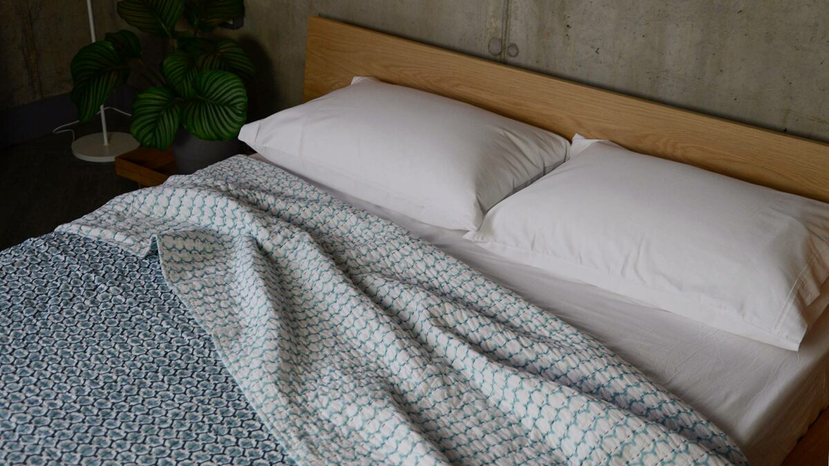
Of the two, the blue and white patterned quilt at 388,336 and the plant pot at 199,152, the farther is the plant pot.
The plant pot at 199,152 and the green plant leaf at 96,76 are 0.34 metres apart.
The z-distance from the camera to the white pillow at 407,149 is 2.76 metres.
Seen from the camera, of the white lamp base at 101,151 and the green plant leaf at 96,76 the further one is the white lamp base.
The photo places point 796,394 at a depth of 2.35 metres.
